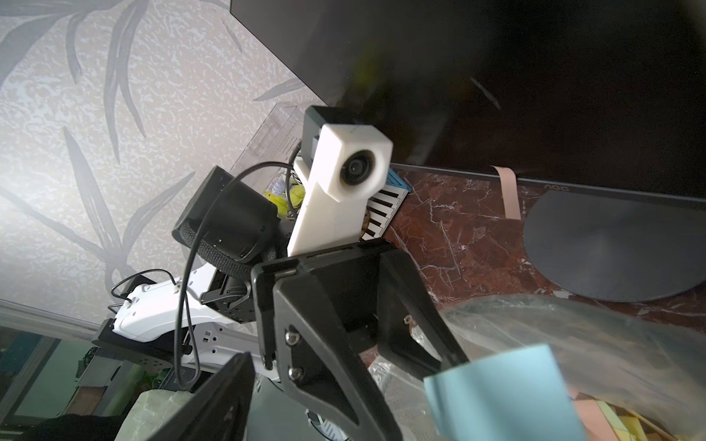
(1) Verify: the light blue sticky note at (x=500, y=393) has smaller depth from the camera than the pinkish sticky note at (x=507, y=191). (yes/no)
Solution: Yes
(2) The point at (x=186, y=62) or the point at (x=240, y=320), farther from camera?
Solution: Looks like the point at (x=186, y=62).
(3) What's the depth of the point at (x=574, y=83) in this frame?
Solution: Approximately 0.165 meters.
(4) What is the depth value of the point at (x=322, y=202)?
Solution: Somewhere near 0.146 meters.
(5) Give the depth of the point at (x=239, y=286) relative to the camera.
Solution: Roughly 0.244 meters from the viewpoint.
